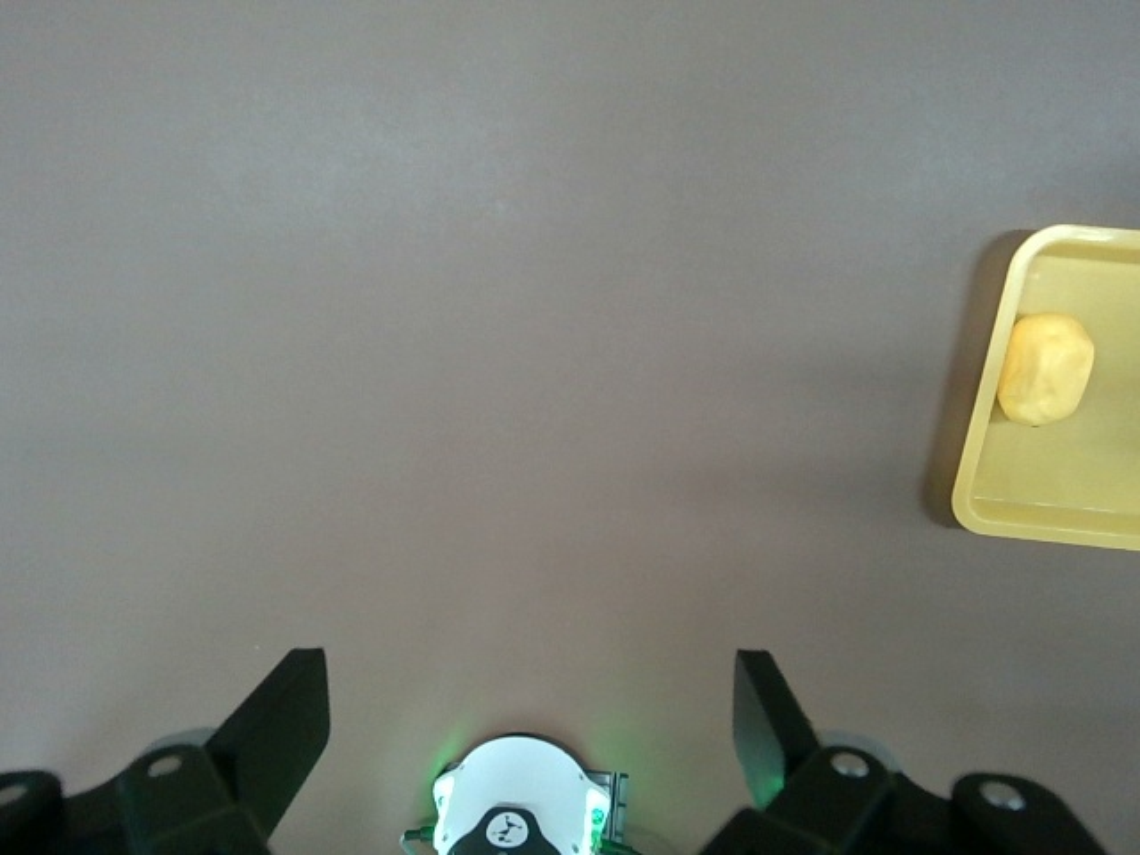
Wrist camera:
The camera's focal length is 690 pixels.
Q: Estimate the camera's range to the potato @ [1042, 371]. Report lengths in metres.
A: around 0.539 m
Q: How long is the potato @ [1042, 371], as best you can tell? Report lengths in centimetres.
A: around 8.9 cm
